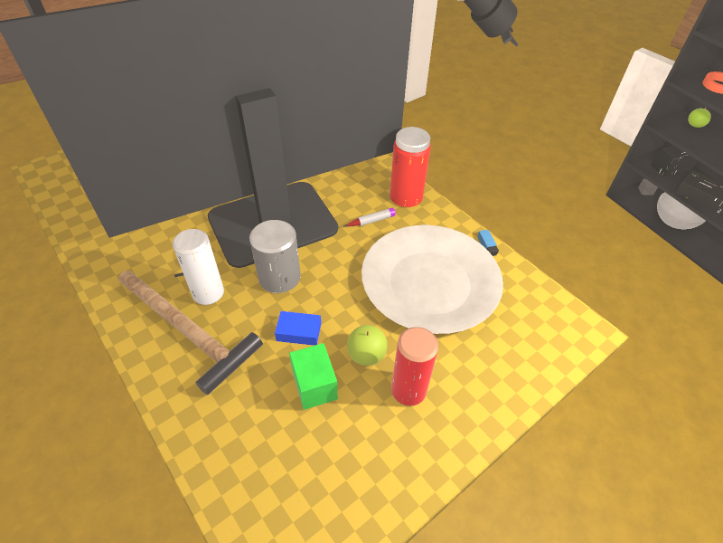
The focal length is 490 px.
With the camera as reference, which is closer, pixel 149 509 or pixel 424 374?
pixel 424 374

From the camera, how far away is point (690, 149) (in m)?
1.69

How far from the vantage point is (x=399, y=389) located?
2.278 ft

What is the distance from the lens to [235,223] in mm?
948

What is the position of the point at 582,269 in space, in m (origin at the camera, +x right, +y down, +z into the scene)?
(0.797, -0.008, 1.780)

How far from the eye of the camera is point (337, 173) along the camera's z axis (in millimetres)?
1067

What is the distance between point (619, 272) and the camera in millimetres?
1773

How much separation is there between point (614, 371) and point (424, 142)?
41.47 inches

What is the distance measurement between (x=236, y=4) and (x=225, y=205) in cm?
40.8

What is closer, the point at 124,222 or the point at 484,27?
the point at 124,222

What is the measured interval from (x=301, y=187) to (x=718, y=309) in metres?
1.52

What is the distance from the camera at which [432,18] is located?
2.22m

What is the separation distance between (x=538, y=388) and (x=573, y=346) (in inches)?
4.19

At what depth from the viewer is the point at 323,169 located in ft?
3.02

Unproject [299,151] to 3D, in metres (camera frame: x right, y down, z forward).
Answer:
(-0.109, -0.210, 0.868)

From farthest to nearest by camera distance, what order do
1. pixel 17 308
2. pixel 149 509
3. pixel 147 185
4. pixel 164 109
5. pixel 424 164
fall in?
pixel 17 308, pixel 149 509, pixel 424 164, pixel 147 185, pixel 164 109

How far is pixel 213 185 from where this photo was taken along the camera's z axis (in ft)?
2.73
